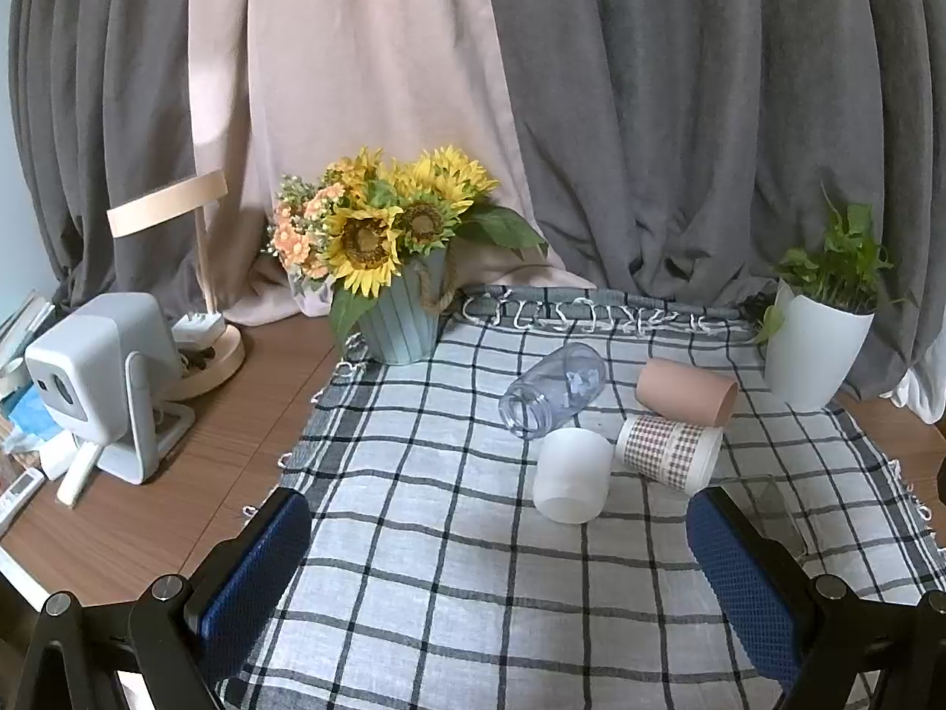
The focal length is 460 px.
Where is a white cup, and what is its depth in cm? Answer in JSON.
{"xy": [572, 475], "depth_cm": 36.1}
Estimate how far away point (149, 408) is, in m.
0.386
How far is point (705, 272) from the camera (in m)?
0.589
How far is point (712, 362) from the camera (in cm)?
59.6
